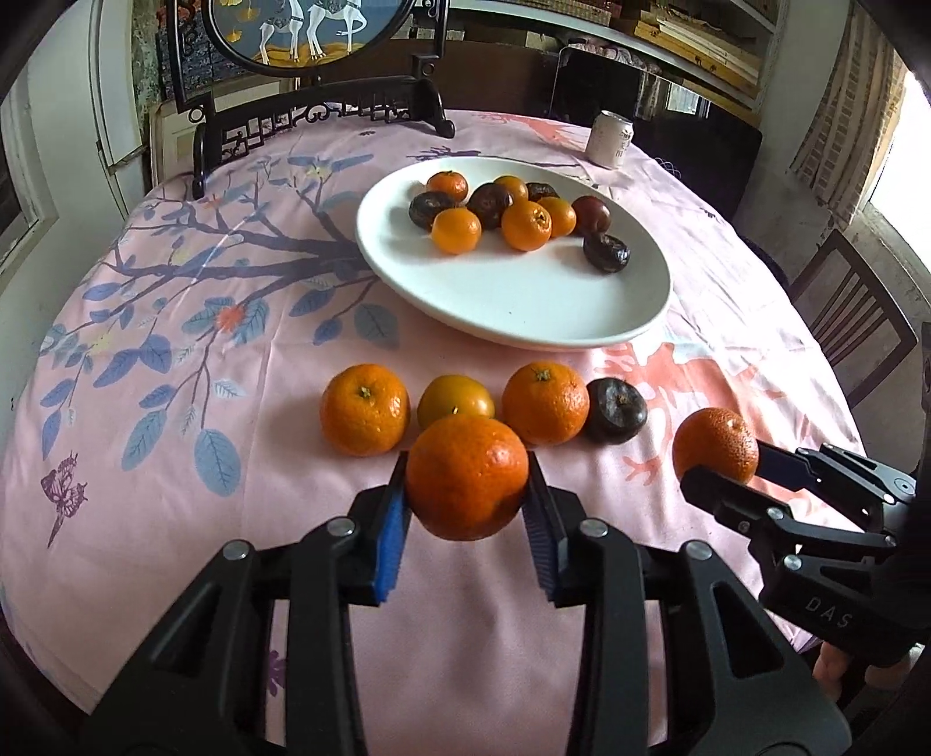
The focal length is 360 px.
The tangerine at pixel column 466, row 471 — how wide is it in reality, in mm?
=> Somewhere near 35 mm.
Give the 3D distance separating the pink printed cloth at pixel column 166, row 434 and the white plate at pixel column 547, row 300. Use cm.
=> ~27.0 cm
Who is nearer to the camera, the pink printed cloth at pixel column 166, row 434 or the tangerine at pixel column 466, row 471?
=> The tangerine is nearer.
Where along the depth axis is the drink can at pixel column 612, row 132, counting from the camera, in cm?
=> About 42.1 cm.
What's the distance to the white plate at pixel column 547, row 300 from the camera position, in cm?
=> It's 24.8 cm away.
